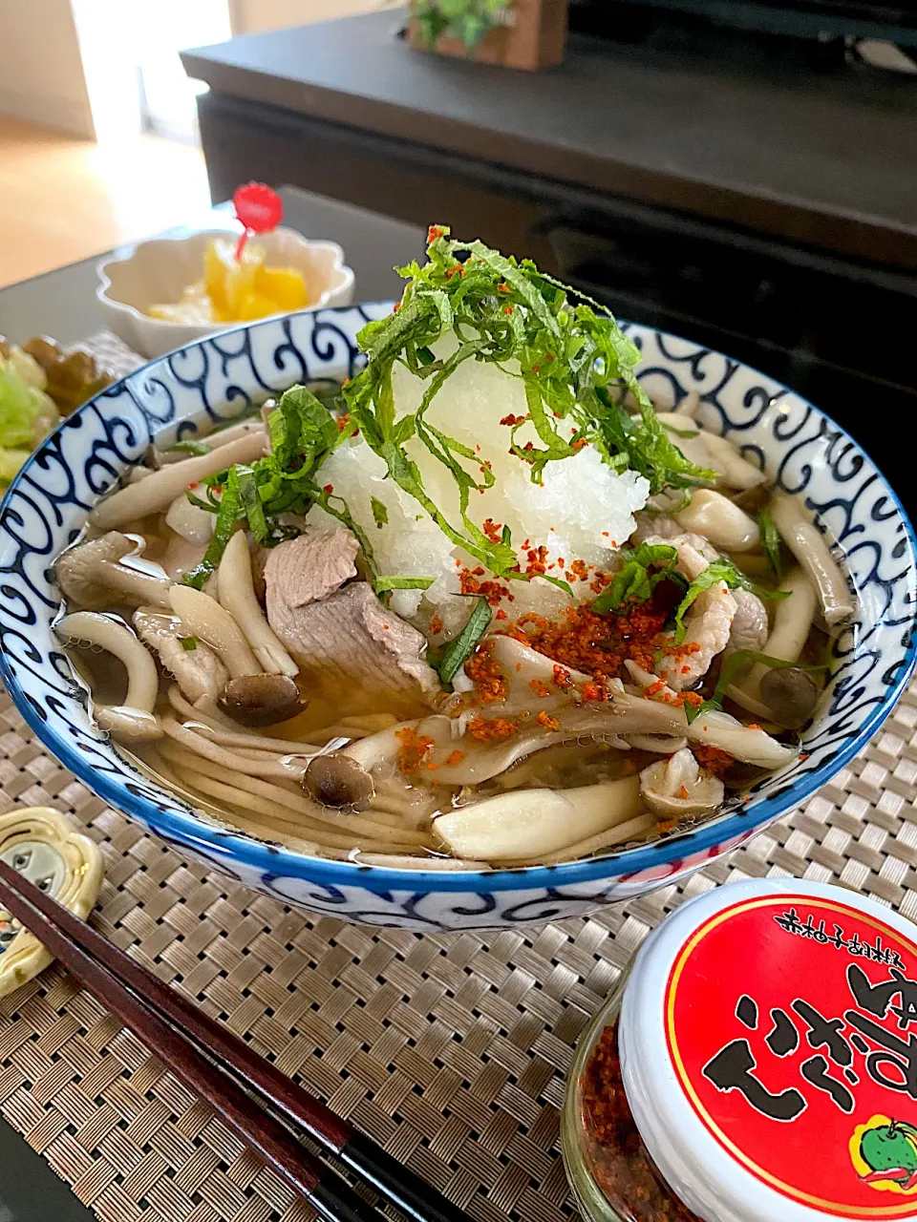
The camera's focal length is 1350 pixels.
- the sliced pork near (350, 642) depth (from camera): 0.29 m.
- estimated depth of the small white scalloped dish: 0.48 m.
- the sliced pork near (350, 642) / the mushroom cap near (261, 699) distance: 0.02 m.
